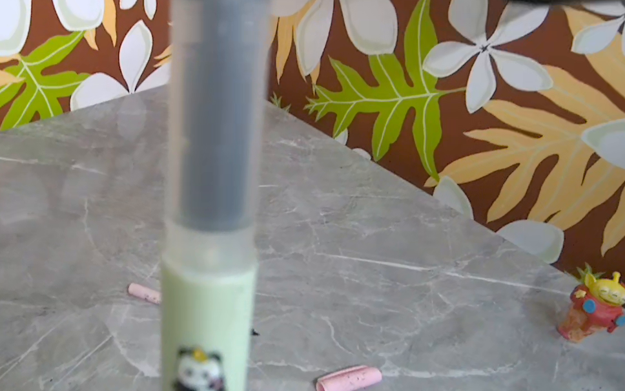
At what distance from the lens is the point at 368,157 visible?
2.509ft

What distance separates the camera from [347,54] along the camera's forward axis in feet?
2.374

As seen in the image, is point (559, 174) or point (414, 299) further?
point (559, 174)

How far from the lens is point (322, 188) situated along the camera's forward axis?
0.602m

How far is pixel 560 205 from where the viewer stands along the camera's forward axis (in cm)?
65.3

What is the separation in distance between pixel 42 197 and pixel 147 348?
21.4 centimetres

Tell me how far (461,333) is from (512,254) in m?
0.171

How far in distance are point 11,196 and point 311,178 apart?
1.241 feet

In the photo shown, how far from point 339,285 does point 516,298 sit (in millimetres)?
201

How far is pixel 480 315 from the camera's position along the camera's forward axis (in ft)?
1.672

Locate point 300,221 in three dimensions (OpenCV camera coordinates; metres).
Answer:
(-0.018, 0.029, 0.533)

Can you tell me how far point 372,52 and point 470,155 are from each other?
0.194 m

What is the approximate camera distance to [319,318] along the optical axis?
16.93 inches

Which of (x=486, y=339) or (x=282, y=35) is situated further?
(x=282, y=35)

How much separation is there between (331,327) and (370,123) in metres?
0.392

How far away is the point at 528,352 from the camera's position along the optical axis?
49.0 centimetres

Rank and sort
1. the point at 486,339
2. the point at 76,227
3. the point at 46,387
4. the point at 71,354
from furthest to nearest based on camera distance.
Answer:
1. the point at 486,339
2. the point at 76,227
3. the point at 71,354
4. the point at 46,387

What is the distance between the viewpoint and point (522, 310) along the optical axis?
0.536 metres

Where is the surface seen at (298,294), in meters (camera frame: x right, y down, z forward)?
(-0.017, 0.092, 0.445)

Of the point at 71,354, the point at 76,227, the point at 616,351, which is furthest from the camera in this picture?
the point at 616,351

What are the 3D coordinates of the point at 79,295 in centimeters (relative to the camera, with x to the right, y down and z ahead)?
(-20.7, 8.5, 35.1)

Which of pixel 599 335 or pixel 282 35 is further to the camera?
pixel 282 35

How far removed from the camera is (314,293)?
45.3cm
